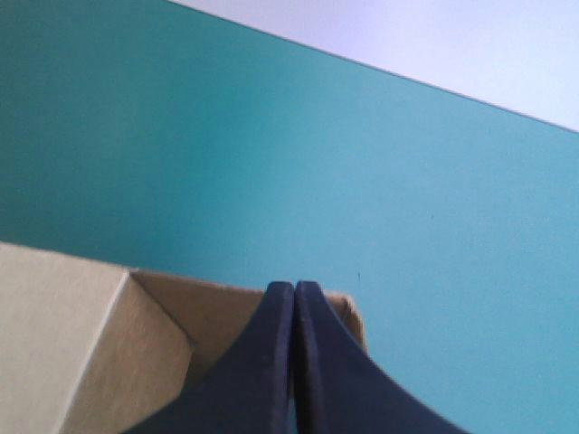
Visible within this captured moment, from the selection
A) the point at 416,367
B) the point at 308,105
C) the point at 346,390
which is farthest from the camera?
the point at 308,105

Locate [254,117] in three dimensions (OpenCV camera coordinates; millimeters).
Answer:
(-34, -79, 451)

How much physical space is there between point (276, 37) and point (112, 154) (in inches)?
8.47

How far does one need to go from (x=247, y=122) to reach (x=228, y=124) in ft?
0.063

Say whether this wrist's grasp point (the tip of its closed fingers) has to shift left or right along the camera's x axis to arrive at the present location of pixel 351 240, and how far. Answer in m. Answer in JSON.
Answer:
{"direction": "right", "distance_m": 0.055}

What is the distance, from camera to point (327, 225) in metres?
0.403

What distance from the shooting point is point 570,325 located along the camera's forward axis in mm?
372

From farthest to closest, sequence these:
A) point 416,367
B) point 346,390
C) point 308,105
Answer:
point 308,105 > point 416,367 > point 346,390

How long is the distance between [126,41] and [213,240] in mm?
252

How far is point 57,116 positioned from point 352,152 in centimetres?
29.5

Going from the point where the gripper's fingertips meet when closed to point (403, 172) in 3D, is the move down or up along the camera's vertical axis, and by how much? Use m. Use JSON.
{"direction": "up", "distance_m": 0.055}

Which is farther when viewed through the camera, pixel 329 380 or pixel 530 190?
pixel 530 190

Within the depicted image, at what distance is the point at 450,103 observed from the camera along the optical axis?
458 millimetres

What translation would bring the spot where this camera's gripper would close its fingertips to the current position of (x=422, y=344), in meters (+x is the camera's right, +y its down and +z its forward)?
(0.107, 0.088, 0.241)

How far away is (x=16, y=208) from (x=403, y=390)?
42.9 centimetres

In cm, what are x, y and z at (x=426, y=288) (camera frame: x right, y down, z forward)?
(11.7, 7.9, 38.1)

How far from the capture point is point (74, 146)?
43.5cm

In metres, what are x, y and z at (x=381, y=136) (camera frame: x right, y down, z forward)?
(0.092, -0.059, 0.441)

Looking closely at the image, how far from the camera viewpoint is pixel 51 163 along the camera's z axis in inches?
16.84

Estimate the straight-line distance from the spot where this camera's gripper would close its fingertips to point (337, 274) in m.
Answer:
0.269

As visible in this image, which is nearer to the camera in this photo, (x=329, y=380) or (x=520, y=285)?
(x=329, y=380)

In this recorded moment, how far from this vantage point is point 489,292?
380 millimetres

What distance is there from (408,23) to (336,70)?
0.104 m

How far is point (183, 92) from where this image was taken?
0.463 metres

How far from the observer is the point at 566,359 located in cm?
36.1

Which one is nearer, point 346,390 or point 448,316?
point 346,390

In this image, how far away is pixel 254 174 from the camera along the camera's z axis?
425 mm
